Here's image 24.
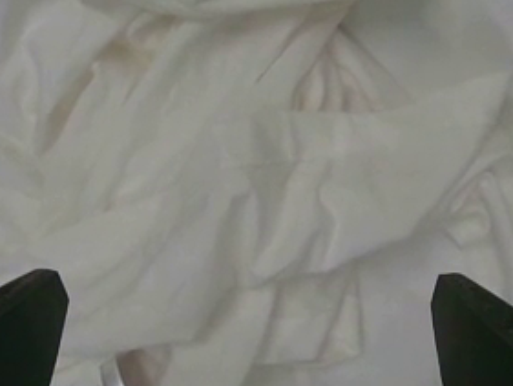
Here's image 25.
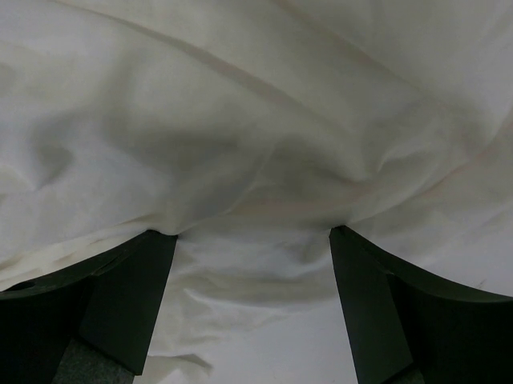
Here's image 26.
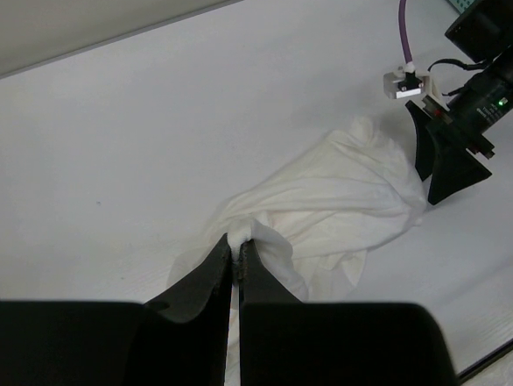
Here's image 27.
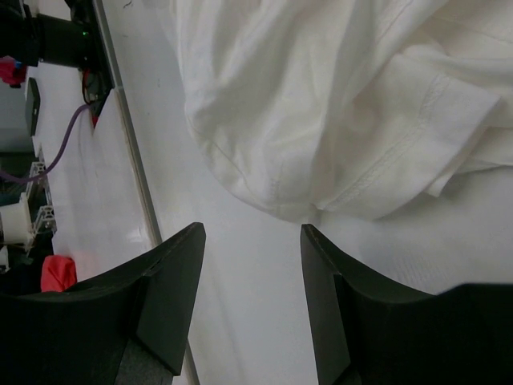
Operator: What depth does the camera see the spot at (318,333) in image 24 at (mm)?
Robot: ~341 millimetres
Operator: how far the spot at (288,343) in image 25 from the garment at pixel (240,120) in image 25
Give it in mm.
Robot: ~172 millimetres
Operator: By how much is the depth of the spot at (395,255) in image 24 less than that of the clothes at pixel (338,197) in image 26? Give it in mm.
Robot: 107 millimetres
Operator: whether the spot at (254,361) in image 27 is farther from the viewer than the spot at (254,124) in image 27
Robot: yep
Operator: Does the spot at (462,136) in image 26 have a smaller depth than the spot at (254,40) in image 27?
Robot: nope
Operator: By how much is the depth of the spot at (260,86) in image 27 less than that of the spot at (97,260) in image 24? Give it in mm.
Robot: 162 millimetres
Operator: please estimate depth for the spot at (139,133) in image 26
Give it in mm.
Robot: ~536 millimetres
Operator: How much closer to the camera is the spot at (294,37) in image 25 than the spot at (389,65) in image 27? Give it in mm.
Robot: 22 millimetres
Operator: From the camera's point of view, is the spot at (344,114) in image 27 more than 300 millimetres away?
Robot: nope
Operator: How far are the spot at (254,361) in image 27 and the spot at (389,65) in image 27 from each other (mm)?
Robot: ~240 millimetres
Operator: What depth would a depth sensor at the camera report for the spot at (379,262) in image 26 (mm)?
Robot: ~477 millimetres
